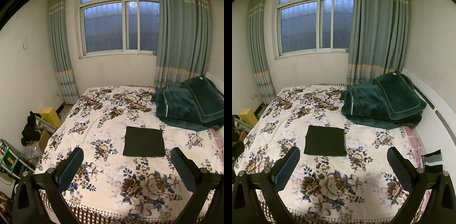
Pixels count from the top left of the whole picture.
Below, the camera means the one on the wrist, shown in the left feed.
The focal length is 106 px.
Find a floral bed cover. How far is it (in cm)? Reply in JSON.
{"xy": [108, 169], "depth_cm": 65.7}
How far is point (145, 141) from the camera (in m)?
0.822
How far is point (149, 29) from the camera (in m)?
1.215
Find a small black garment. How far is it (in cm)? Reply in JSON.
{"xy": [144, 141], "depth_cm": 82.2}
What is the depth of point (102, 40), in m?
1.427
